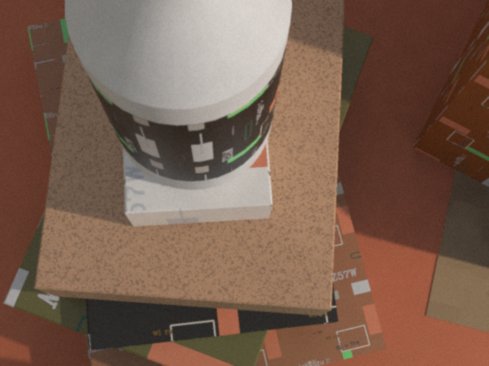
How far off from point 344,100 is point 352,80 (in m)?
0.012

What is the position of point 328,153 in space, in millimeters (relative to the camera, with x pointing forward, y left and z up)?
(339, -38, 13)

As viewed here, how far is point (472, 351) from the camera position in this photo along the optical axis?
43.6 cm

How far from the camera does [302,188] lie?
335 mm

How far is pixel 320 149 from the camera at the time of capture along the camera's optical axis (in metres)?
0.339

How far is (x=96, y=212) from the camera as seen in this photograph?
13.00 inches

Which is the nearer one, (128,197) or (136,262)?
(128,197)

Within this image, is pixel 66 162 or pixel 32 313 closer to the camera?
pixel 66 162

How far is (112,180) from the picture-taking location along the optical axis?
0.334m

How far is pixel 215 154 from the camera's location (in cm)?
25.6

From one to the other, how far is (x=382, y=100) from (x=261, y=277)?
0.623ft

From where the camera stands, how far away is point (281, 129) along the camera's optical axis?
0.341m

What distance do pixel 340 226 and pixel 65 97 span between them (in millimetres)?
171

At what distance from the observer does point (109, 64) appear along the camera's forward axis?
20.1 cm

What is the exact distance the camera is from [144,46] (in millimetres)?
193

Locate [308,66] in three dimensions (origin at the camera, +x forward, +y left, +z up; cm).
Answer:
(34.8, -3.0, 5.4)

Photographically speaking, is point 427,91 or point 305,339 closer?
point 305,339

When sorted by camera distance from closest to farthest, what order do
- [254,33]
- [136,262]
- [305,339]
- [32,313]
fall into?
1. [254,33]
2. [136,262]
3. [32,313]
4. [305,339]

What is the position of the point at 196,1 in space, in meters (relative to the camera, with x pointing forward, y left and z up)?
(0.185, 0.012, 0.045)

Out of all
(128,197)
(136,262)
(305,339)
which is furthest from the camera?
(305,339)

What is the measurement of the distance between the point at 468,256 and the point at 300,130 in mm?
167

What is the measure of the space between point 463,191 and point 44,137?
0.849ft
